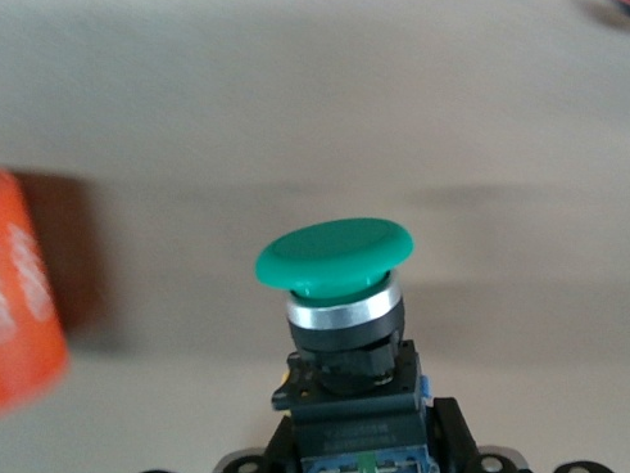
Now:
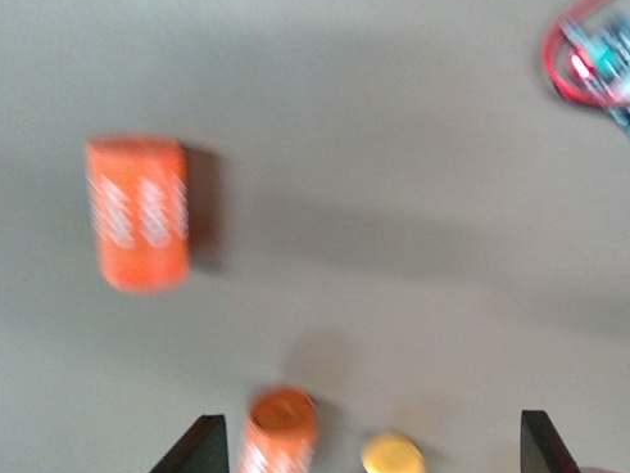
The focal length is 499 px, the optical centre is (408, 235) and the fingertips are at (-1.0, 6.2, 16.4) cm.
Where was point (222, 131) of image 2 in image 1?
[79, 143]
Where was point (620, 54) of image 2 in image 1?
out of view
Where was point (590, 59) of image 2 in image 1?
out of view
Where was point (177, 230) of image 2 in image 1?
[31, 308]
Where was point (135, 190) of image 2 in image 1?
out of view
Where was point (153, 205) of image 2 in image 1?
out of view
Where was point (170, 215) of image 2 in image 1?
[10, 290]
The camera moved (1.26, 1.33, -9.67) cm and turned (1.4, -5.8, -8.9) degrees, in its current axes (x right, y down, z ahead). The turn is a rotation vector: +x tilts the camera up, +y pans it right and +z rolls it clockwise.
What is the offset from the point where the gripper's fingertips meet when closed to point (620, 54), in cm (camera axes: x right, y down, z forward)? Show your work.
In image 1: out of view, so can't triangulate
Estimated depth ≈ 22.4 cm
Right of the camera = (x − centre x) × depth ÷ focal length = (620 − 408) × 22.4 ÷ 499 = 9.5 cm
Down from the camera = (y − centre y) × depth ÷ focal length = (54 − 235) × 22.4 ÷ 499 = -8.1 cm
From the fingertips = (right, down, depth) − fingertips = (9.5, -8.1, 22.4) − (-1.0, 6.2, 16.4) = (10.5, -14.3, 6.0) cm
Is that point where the fingertips would close? no
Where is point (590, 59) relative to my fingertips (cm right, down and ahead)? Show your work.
In image 1: out of view, so can't triangulate
Estimated depth ≈ 22.7 cm
Right of the camera ≈ 8.4 cm
Down from the camera ≈ -8.1 cm
From the fingertips = (right, down, depth) − fingertips = (8.4, -8.1, 22.7) − (-1.0, 6.2, 16.4) = (9.4, -14.3, 6.3) cm
Is that point where the fingertips would close? no
